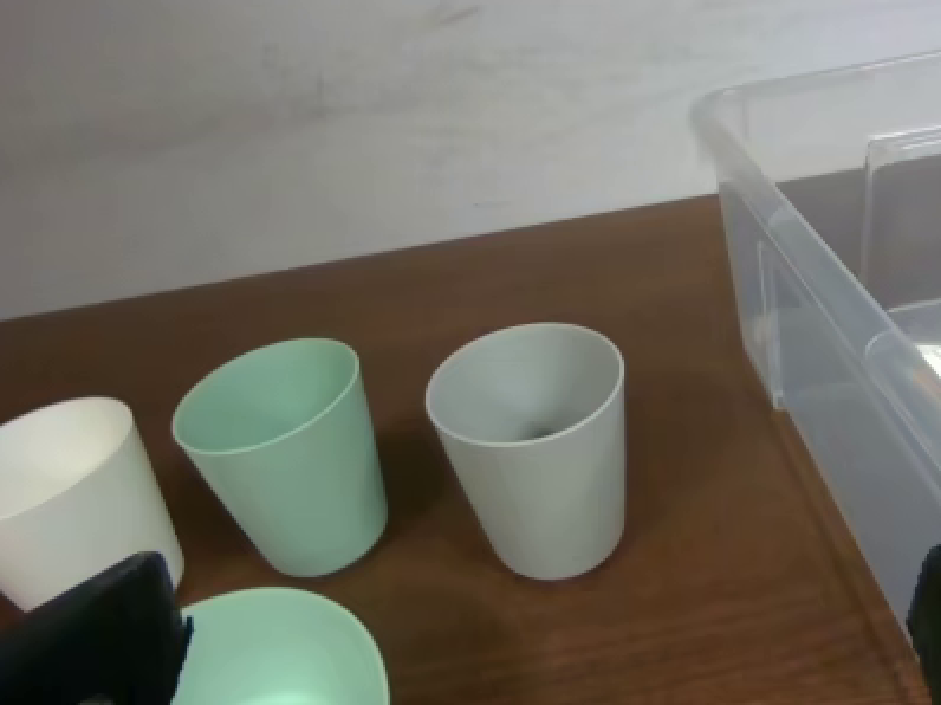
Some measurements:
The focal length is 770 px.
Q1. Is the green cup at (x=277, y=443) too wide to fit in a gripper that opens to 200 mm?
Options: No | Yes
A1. No

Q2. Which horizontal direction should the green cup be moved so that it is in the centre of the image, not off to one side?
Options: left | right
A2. right

